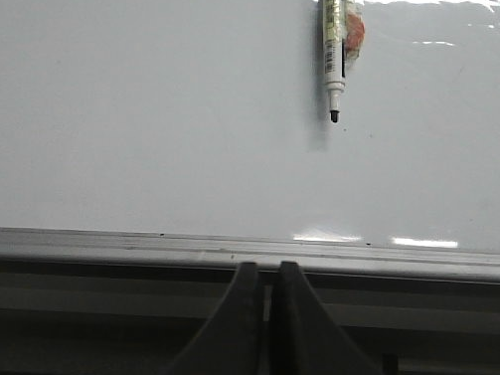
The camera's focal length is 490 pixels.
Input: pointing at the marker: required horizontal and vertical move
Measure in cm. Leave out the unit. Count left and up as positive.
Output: -4.8, 3.7
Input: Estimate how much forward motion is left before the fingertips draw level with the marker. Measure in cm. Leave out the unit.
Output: 24.8
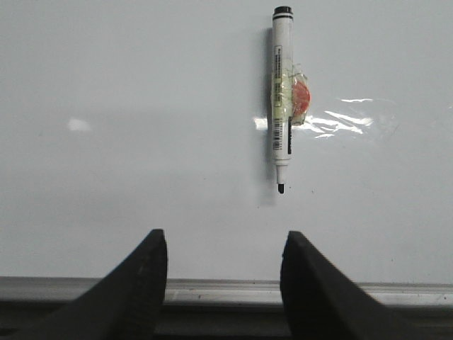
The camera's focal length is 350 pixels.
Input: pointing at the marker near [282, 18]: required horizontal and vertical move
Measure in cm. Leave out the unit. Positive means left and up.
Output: -4.4, 7.6
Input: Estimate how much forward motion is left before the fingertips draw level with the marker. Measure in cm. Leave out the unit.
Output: 18.0
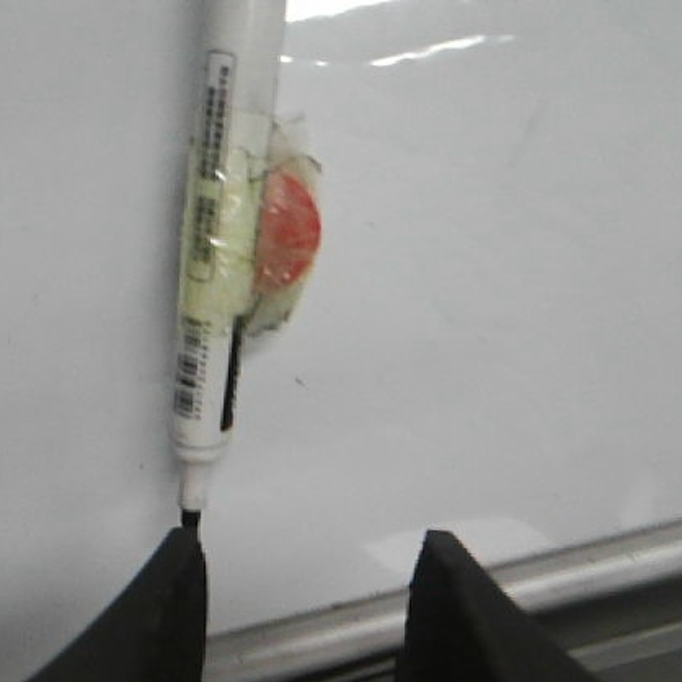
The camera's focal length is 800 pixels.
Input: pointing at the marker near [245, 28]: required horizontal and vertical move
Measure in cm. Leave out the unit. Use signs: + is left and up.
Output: 1.1, 7.7
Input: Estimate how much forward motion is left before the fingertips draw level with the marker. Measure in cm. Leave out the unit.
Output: 7.2
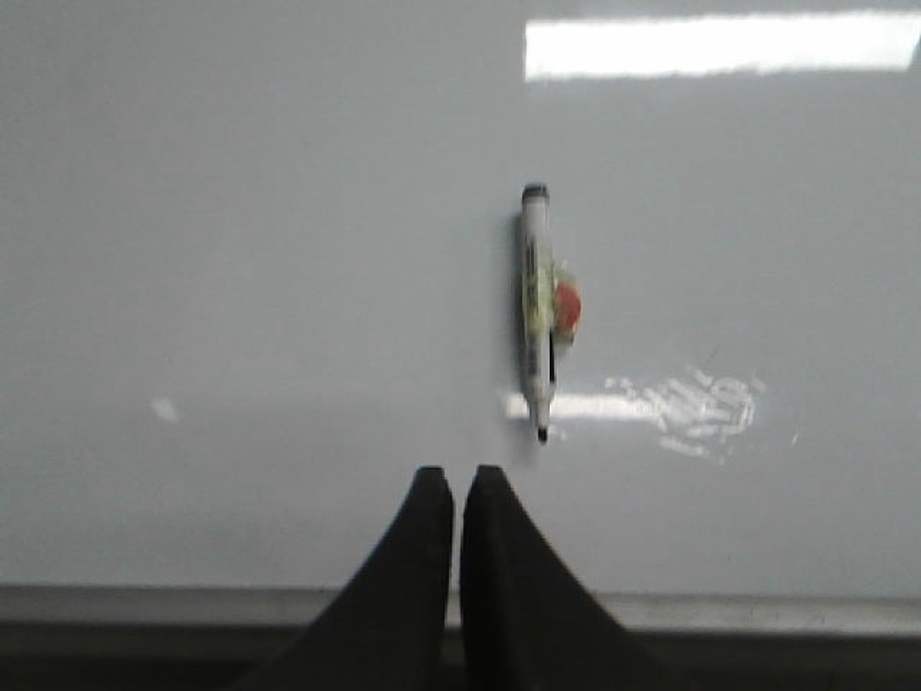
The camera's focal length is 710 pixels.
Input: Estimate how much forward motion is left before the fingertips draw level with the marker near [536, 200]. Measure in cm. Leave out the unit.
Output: 27.0
